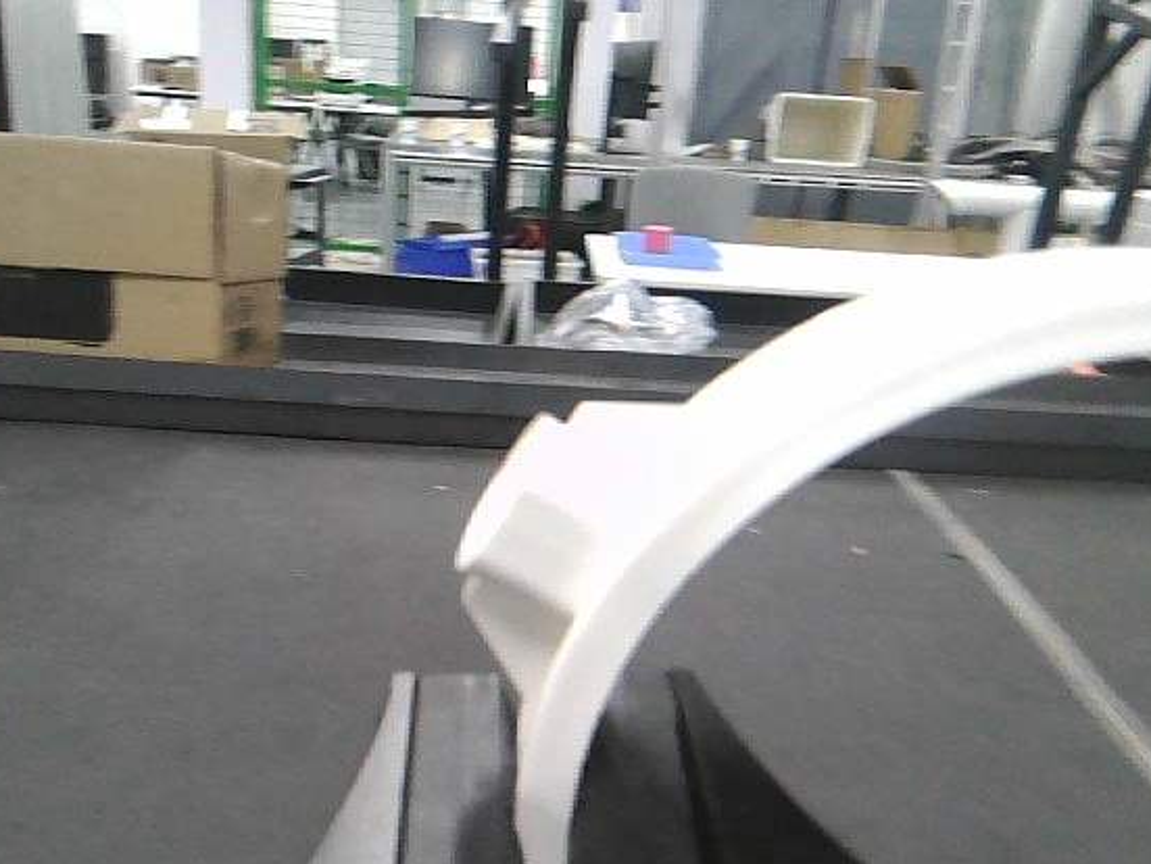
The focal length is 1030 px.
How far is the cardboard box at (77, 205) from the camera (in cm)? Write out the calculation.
True span ≈ 13.1 cm
Edges: (73, 269), (83, 140)
Span in pixels = √((83 - 73)² + (269 - 140)²) = 129 px
Depth = focal length · true span / span in pixels = 1030 · 13.1 / 129 = 104.6 cm
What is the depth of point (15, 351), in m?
1.05
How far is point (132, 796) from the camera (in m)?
0.58
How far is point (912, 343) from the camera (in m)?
0.09
